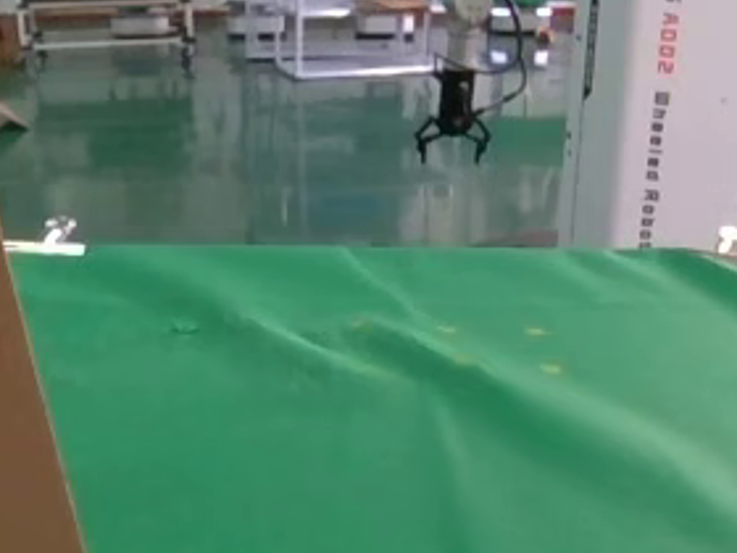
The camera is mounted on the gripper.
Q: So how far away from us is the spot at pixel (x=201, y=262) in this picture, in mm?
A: I'd estimate 784 millimetres.
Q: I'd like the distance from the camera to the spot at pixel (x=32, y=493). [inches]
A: About 12.9 inches.
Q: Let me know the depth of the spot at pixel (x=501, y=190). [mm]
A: Approximately 3717 millimetres.
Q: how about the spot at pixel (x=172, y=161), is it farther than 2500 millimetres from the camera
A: yes
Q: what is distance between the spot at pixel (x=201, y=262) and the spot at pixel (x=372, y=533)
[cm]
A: The distance is about 35.4 centimetres.
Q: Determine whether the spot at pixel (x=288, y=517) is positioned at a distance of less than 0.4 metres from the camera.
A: no
